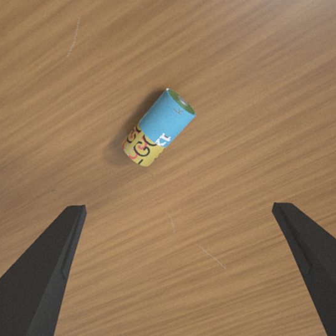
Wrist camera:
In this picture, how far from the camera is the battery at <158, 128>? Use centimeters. approximately 17.9 centimeters
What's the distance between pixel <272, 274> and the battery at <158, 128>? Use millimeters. approximately 236 millimeters
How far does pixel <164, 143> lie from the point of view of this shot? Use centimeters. approximately 18.7 centimeters
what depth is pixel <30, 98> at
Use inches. approximately 7.4 inches
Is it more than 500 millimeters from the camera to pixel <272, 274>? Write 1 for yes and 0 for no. 0
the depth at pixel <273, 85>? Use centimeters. approximately 19.5 centimeters
